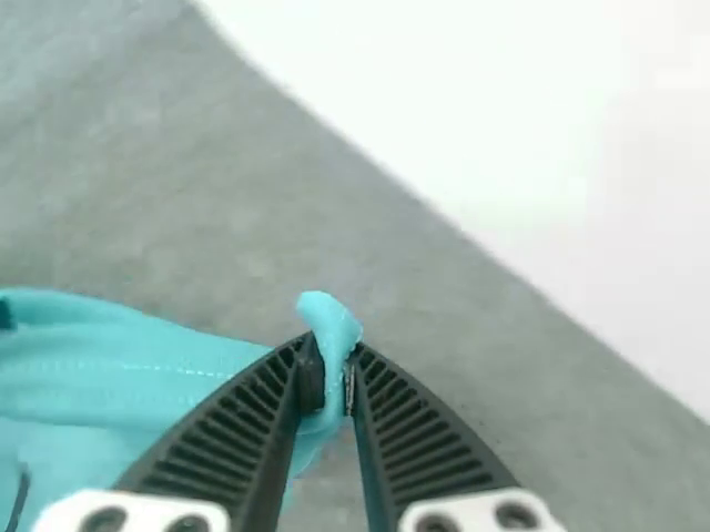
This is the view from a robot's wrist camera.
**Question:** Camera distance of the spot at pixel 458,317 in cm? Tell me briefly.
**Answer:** Around 42.2 cm.

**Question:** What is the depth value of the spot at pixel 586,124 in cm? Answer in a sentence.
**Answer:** The depth is 36.9 cm.

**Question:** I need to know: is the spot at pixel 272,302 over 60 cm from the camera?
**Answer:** no

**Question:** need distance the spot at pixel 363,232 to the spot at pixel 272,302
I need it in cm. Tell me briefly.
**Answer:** Close to 10.1 cm.

